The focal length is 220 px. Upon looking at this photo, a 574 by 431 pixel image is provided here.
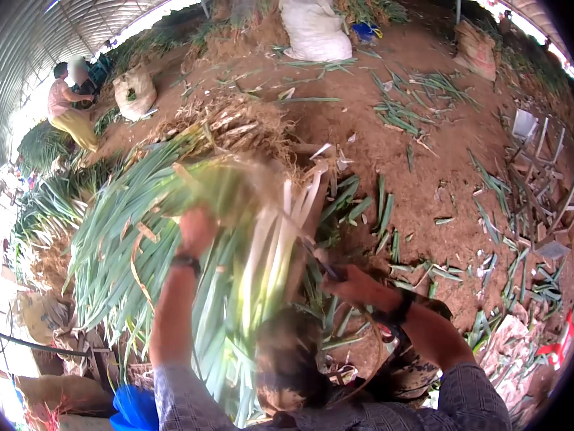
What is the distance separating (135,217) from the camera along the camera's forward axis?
0.53 m

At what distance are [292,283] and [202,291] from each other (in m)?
0.25

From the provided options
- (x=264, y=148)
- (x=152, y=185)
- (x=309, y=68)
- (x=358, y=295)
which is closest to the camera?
(x=358, y=295)

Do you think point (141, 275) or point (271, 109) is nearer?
point (141, 275)

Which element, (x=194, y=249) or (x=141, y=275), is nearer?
(x=194, y=249)

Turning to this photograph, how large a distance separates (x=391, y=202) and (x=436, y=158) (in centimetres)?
43.5

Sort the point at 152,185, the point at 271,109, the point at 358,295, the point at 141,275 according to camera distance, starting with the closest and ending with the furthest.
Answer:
the point at 358,295 → the point at 141,275 → the point at 152,185 → the point at 271,109

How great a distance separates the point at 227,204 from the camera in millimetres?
660

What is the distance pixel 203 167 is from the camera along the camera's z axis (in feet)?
1.98

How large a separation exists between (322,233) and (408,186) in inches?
19.29

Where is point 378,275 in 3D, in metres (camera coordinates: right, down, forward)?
(0.377, 0.247, 0.823)

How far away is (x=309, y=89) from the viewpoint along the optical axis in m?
1.37

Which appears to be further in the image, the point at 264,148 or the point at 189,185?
the point at 264,148

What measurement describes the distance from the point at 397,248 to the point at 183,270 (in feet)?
2.69

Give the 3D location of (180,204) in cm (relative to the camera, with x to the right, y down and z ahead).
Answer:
(-30.1, -3.1, 57.2)

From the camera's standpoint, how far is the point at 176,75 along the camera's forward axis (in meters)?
2.23

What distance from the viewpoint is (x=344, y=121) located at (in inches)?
47.17

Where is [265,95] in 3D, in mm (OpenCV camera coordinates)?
(-144, -883, 1442)

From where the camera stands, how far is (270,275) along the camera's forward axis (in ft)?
1.88

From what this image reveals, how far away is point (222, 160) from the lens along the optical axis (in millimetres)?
624

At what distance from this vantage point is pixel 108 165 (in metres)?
1.59

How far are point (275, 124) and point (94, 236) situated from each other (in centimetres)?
73.7

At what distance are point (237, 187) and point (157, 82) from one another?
2836mm
